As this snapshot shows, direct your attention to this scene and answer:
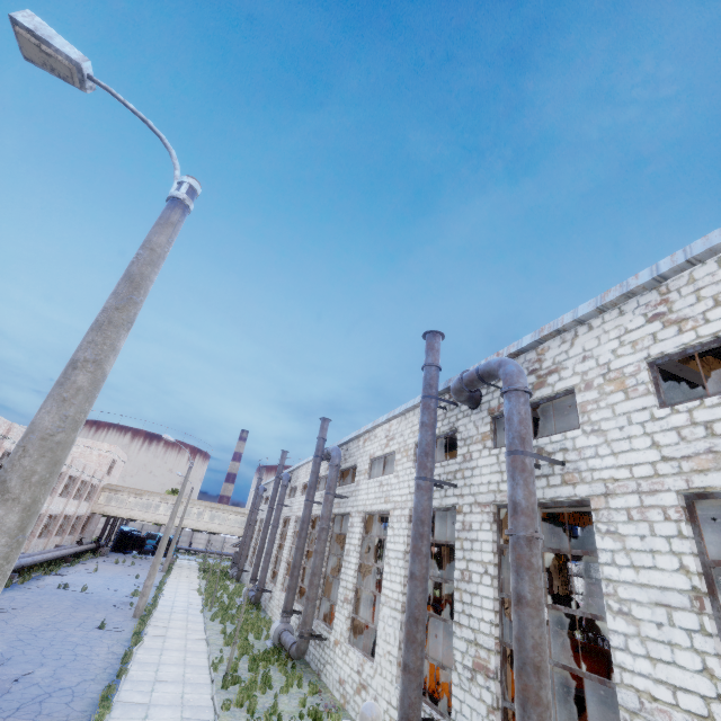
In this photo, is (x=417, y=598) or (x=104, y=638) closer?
(x=417, y=598)

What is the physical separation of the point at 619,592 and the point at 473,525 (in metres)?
4.11

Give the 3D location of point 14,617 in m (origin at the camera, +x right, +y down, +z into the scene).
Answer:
(-16.64, 12.36, 17.31)

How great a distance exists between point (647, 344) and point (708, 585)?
4212mm

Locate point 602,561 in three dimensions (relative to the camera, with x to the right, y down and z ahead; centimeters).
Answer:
(459, 382, 685)

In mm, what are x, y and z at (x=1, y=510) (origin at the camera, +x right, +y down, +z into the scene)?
(-2591, 1086, 2604)

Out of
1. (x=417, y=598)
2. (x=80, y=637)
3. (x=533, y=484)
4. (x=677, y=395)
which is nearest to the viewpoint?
(x=533, y=484)

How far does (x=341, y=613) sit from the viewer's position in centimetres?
1612

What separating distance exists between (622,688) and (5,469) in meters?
9.01

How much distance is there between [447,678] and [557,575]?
17.1 metres

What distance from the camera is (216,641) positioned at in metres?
18.9

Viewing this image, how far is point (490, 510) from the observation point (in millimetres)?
9844

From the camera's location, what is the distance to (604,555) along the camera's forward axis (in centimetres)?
684

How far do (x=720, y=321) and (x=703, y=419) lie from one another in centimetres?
176

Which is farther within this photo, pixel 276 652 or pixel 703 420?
pixel 276 652

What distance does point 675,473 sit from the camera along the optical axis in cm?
620

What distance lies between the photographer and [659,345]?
23.3ft

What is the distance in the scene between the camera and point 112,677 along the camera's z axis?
42.3ft

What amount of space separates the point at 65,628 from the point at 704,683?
78.0ft

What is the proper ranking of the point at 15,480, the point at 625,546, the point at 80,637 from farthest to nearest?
the point at 80,637, the point at 625,546, the point at 15,480

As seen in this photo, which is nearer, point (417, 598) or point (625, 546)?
point (625, 546)

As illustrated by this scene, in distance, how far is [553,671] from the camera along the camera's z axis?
21.9 meters

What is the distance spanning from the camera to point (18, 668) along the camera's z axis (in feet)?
40.4
